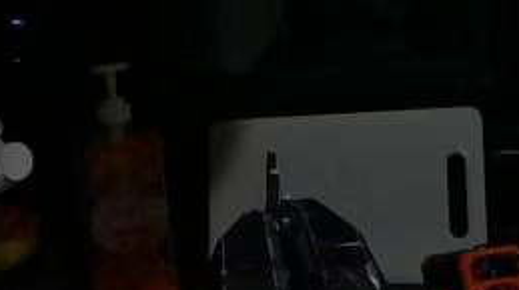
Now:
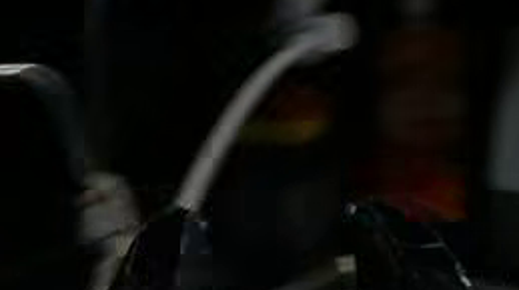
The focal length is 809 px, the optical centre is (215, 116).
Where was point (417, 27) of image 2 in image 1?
[116, 136]
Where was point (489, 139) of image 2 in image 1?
[204, 231]
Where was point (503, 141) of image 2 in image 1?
[216, 231]
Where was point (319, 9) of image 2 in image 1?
out of view
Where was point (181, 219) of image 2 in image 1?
on the gripper
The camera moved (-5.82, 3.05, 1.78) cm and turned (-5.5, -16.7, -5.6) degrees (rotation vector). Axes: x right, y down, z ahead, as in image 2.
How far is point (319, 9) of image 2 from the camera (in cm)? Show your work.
Same point in image 1: out of view, so can't triangulate
Depth by eye ~ 60.5 cm
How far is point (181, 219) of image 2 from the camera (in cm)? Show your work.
Same point in image 1: it moves with the camera, so can't triangulate
Depth by eye ~ 9.8 cm
